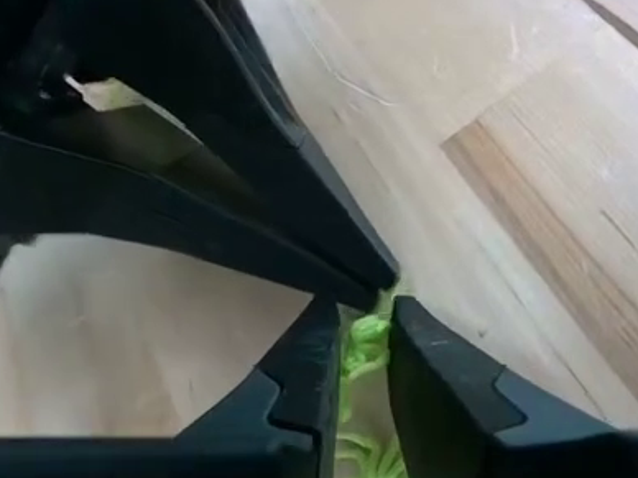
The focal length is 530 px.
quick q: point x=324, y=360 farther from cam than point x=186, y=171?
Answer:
no
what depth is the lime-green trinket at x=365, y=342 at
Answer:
roughly 111 millimetres
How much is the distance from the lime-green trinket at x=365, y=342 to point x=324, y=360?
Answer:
roughly 36 millimetres
